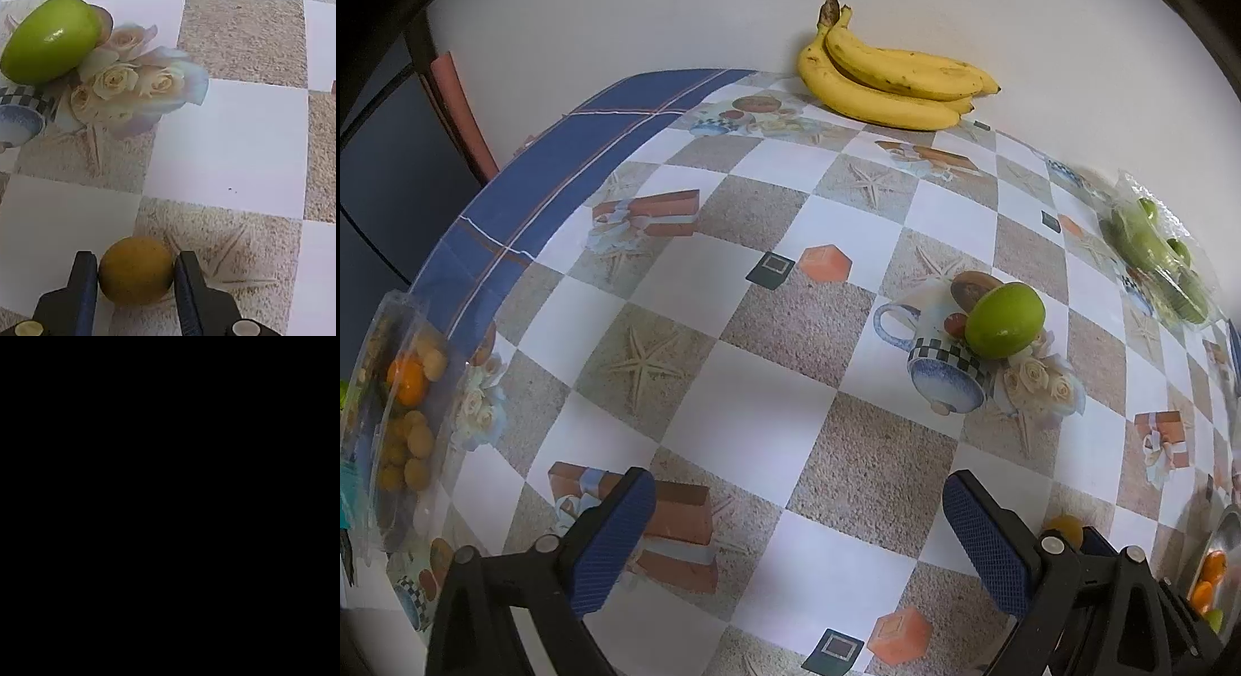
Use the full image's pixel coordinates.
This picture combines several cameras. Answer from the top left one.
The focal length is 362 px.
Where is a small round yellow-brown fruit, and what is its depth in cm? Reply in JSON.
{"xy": [137, 272], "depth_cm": 11.5}
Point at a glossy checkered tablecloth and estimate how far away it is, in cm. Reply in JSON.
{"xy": [246, 142], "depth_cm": 14.7}
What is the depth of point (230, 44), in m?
0.169
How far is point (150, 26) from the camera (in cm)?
18.5
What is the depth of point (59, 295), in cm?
9.3
